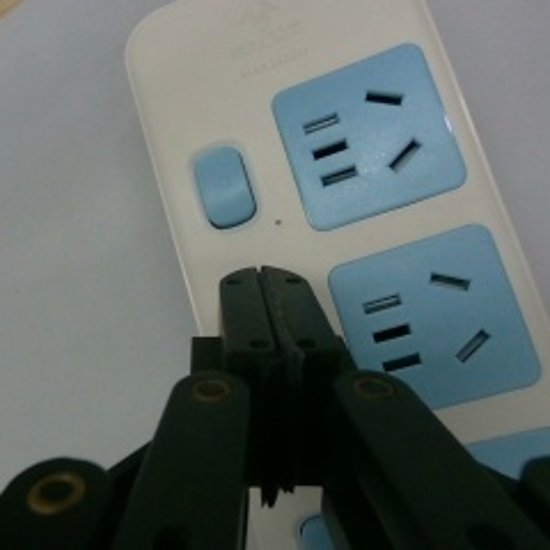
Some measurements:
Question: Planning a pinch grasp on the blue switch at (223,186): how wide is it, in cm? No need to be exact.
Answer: 1 cm

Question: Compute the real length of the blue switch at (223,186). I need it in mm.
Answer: 19 mm

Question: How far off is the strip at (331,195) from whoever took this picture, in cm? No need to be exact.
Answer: 11 cm

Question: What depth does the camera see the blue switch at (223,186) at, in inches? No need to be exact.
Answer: 4 in

